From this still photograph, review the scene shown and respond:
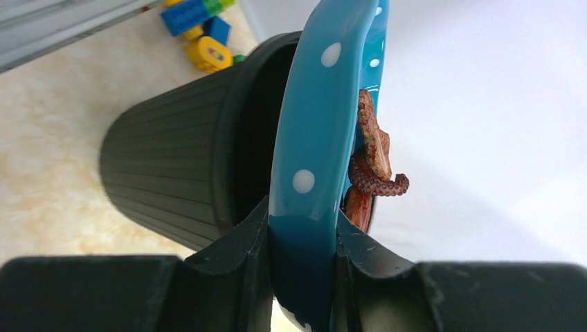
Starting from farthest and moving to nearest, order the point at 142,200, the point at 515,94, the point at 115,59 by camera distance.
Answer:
1. the point at 515,94
2. the point at 115,59
3. the point at 142,200

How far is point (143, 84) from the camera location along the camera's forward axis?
0.406 meters

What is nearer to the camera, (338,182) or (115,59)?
(338,182)

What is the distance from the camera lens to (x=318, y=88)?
9.9 centimetres

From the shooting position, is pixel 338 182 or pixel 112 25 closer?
pixel 338 182

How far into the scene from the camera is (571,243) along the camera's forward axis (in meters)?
0.595

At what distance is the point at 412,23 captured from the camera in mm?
450

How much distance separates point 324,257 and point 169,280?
0.070 meters

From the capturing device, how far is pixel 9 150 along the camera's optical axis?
11.81 inches

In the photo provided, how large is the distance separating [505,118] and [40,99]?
2.090 feet

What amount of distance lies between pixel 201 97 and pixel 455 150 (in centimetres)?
50.4

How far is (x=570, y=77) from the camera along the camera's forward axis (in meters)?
0.408

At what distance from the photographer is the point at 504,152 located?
52.3 centimetres

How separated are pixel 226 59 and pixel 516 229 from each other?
2.201 feet

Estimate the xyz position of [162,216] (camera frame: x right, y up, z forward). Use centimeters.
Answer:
(-12.2, -4.5, 26.7)

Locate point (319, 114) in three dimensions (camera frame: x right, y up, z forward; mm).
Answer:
(7, 17, 97)

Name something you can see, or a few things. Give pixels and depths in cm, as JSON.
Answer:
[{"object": "plate", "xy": [315, 138], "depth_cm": 9.7}, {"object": "bin", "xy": [173, 173], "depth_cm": 23.1}, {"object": "scraps", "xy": [374, 162], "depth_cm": 22.3}]

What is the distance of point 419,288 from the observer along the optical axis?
0.037m
